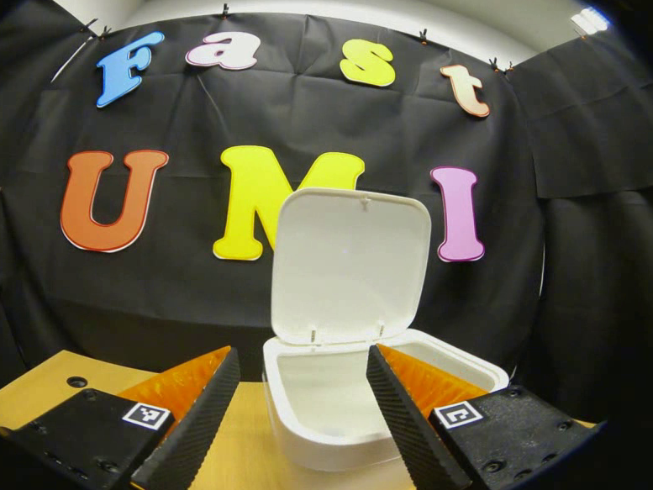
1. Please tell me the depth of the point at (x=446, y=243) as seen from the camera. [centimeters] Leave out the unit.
64.5
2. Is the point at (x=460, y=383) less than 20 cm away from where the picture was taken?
yep
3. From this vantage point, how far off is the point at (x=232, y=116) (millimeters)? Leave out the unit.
560
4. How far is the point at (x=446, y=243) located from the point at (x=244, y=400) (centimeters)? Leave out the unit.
63.3
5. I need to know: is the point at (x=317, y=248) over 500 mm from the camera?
nope
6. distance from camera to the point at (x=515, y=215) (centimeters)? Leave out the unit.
65.0
